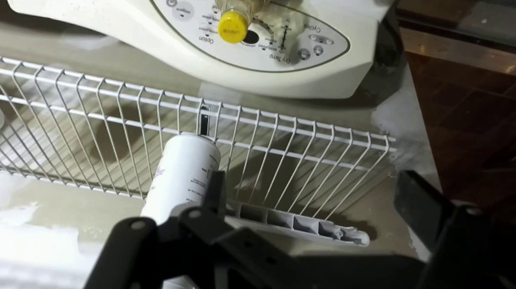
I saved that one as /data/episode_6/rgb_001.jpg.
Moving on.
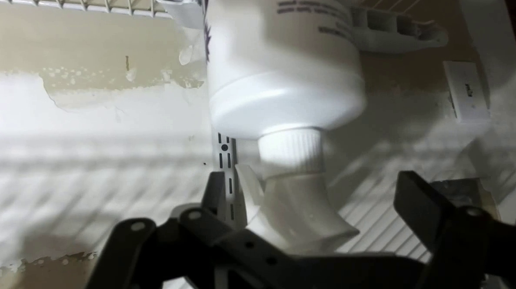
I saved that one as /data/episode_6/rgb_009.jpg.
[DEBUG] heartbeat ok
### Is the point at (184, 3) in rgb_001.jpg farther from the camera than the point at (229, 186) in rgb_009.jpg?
yes

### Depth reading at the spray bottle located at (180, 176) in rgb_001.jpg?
38.6 centimeters

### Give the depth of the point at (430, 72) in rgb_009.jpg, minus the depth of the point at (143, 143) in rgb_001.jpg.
-19.1 centimeters

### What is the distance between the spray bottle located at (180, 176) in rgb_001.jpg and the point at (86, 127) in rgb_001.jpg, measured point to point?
45.5 centimeters

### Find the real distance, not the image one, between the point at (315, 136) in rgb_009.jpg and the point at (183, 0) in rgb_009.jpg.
24.7 centimeters

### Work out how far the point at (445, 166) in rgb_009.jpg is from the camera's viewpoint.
50.6 centimeters

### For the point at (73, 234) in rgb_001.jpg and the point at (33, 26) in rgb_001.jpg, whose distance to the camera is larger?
the point at (33, 26) in rgb_001.jpg

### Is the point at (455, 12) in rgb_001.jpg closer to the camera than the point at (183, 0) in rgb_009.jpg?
no

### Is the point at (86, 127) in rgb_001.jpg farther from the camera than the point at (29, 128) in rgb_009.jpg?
yes

